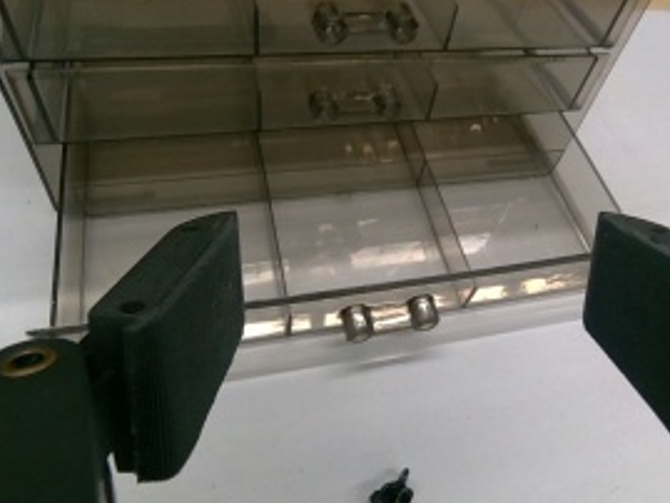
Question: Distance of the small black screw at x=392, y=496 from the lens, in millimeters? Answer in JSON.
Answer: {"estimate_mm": 170}

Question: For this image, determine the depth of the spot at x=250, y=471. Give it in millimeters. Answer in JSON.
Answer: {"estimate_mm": 178}

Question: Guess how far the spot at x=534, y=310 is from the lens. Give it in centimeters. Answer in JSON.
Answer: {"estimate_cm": 22.2}

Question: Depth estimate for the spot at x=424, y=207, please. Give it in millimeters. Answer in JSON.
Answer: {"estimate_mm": 249}

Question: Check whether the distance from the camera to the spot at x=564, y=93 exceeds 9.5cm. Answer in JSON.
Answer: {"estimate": true}

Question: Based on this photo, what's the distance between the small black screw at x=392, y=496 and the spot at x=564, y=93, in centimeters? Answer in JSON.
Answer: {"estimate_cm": 18.2}

